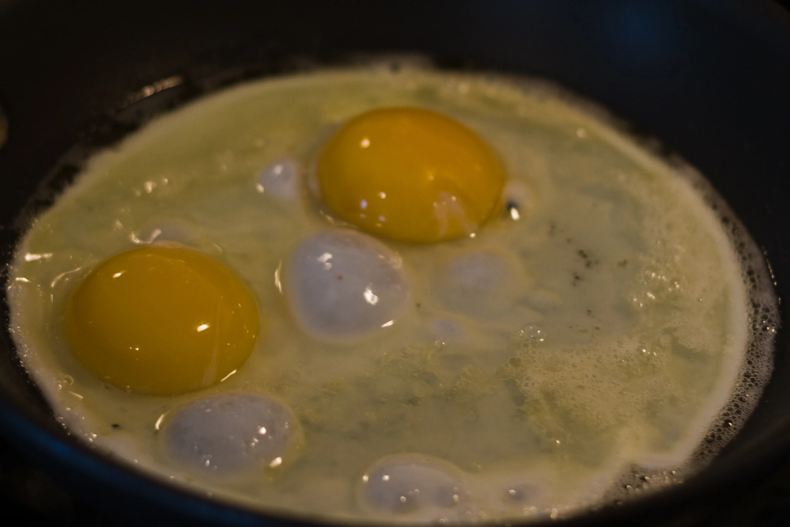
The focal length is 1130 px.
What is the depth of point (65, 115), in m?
0.295
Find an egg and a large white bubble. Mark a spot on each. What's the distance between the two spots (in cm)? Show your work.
Egg: pixel (161, 322), depth ≈ 23.8 cm
Large white bubble: pixel (231, 433), depth ≈ 23.2 cm
Difference across the image ≈ 2.7 cm
Depth difference = 23.8 - 23.2 = 0.6 cm
Straight-line distance = √(difference across the image² + depth difference²) = √(2.7² + 0.6²) = 2.8 cm
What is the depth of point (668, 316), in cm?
26.4
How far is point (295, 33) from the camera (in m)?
0.324
